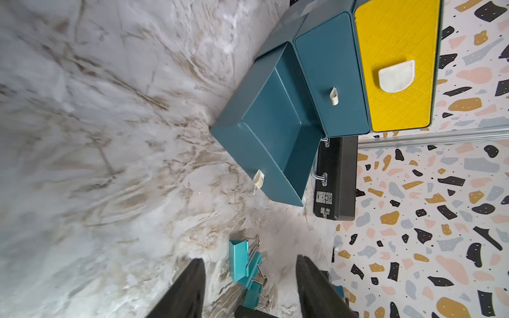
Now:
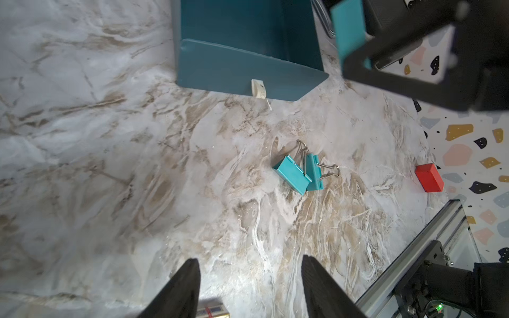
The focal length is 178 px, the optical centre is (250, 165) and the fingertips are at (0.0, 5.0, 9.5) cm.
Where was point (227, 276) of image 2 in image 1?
out of view
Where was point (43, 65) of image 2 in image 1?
[132, 40]
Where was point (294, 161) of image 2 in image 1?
[248, 249]
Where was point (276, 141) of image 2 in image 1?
[243, 221]
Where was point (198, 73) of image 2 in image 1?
[231, 139]
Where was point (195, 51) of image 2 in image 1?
[243, 131]
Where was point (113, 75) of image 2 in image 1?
[173, 87]
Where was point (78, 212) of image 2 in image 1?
[44, 166]
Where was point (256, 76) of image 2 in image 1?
[263, 170]
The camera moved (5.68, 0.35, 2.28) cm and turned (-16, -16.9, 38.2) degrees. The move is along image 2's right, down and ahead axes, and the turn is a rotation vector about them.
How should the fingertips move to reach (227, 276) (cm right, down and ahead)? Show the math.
Match in image 1: out of view, so can't triangulate
Depth by eye ≈ 19.5 cm
Right of the camera ≈ -2.5 cm
Down from the camera ≈ 11.4 cm
Offset = (right, down, depth) - fingertips = (-2.5, 11.4, 19.5) - (0.0, 5.0, 9.5) = (-2.5, 6.4, 10.0) cm
Between the fingers? no
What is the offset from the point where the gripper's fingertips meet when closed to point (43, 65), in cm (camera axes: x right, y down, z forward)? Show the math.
Match in image 1: (132, 40)
Lens distortion: small, but non-square pixels can throw off triangulation
Depth by eye ≈ 15.7 cm
Right of the camera ≈ -18.2 cm
Down from the camera ≈ -8.3 cm
Offset = (right, down, depth) - fingertips = (-18.2, -8.3, 15.7) - (0.0, 5.0, 9.5) = (-18.2, -13.3, 6.2) cm
Between the fingers? no
